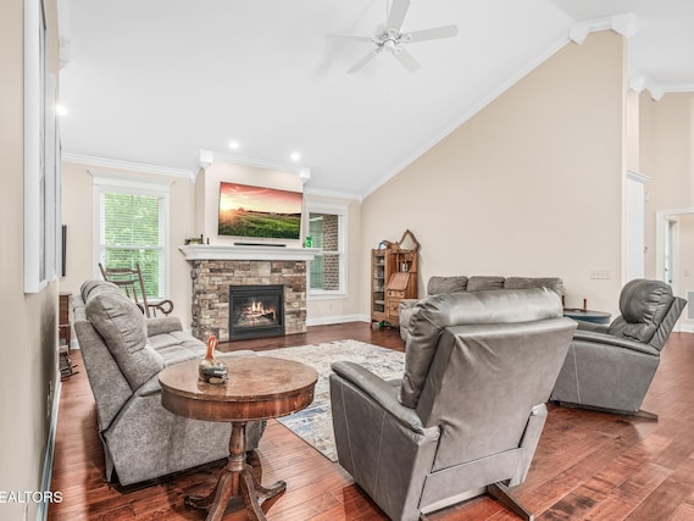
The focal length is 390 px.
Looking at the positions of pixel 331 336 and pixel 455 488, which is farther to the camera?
pixel 331 336

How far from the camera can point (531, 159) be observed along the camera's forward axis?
223 inches

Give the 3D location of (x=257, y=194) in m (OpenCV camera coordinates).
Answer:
(-1.47, -1.09, 6.50)

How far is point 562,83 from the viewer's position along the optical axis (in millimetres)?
5385

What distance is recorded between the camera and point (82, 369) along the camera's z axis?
14.9 ft

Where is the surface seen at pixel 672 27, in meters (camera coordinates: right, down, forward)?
(3.99, -2.85, 4.87)

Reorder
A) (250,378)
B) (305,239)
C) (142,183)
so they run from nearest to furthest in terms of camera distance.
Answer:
1. (250,378)
2. (142,183)
3. (305,239)

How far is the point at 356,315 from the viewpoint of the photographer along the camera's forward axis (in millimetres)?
8378

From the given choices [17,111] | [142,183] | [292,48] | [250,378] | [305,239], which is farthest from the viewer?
[305,239]

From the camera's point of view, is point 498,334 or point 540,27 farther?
point 540,27

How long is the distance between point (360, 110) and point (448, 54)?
4.62 feet

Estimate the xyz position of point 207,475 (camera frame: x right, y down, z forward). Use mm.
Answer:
(-815, 1256, 2298)

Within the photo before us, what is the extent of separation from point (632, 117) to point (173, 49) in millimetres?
6195

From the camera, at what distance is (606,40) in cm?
498

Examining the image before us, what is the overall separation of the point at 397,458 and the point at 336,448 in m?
0.90

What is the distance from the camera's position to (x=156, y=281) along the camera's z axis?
20.5 ft

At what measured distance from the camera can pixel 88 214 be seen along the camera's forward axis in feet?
18.5

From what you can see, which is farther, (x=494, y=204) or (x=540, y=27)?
(x=494, y=204)

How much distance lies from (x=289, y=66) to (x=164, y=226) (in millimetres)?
3248

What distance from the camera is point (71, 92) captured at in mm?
4469

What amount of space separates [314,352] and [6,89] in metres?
4.82

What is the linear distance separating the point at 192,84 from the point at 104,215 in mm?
2503

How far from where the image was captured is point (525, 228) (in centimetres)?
573
